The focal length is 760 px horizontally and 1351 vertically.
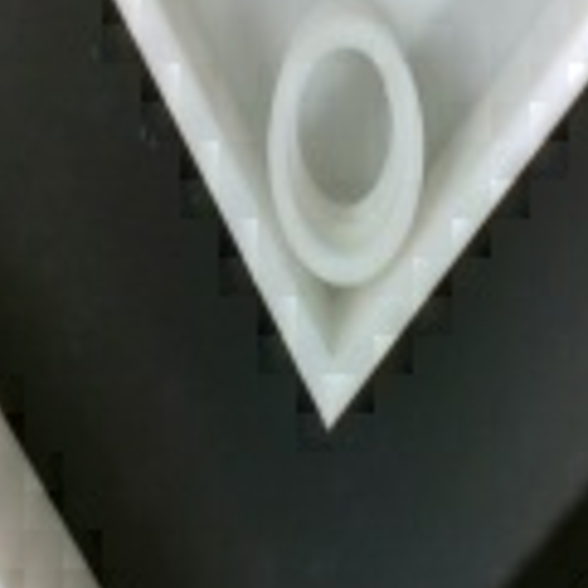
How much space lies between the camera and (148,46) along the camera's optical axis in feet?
0.512

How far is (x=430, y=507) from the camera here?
0.667ft

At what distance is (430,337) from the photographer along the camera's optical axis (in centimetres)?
19.5

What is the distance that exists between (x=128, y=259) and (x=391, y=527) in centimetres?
7.9

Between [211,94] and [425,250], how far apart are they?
0.049 meters

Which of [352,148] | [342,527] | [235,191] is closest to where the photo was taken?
[235,191]

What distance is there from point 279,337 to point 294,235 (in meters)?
0.038

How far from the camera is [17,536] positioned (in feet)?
0.615

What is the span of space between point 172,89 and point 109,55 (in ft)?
0.115

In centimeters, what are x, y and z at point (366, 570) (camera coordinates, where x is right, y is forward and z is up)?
(2.0, 20.7, -4.2)

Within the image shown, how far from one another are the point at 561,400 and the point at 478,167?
59 mm

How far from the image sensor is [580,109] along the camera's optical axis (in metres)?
0.184

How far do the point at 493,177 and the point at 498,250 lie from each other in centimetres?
3.5

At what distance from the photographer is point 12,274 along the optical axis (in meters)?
0.195

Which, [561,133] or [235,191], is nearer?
[235,191]

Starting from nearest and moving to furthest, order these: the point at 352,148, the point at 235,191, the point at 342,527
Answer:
the point at 235,191 < the point at 352,148 < the point at 342,527

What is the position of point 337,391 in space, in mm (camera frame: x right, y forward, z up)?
(9, 165, -12)

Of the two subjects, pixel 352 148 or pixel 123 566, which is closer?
pixel 352 148

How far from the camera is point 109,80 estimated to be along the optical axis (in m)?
0.186

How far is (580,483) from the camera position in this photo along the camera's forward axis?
20.1 cm

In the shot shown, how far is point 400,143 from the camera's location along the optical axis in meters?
0.161

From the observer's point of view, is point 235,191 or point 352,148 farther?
point 352,148

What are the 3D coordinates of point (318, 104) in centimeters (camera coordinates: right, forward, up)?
(0.6, 18.1, 2.5)
